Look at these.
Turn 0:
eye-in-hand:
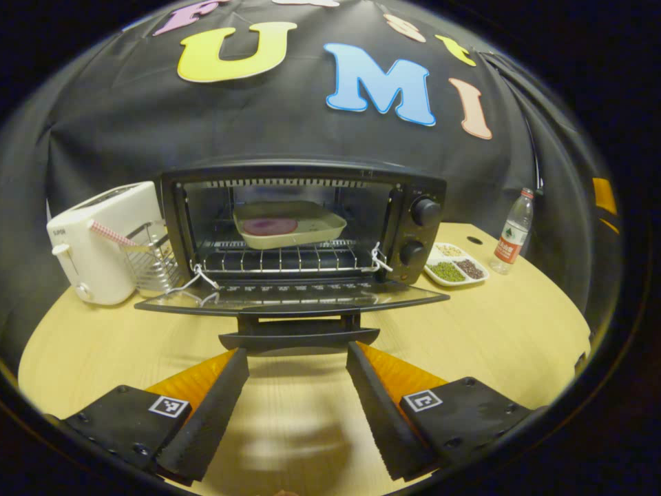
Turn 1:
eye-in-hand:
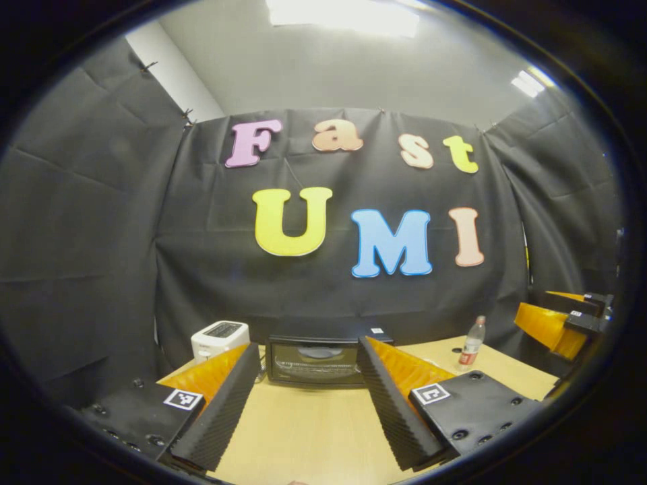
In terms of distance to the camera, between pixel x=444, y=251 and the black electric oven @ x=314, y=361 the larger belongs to pixel x=444, y=251.
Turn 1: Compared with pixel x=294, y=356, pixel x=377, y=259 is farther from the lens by 37.6 centimetres.
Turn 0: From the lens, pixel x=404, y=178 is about 23.7 centimetres away.
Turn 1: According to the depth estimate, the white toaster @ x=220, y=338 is 51.3 centimetres from the camera.
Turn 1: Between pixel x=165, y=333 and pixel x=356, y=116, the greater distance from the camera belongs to pixel x=356, y=116.
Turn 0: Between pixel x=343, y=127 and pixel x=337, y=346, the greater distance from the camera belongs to pixel x=343, y=127.
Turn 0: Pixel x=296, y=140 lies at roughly 49.0 centimetres from the camera.
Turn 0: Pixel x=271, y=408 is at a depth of 15.0 centimetres.
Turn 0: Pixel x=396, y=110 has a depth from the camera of 50.1 centimetres.
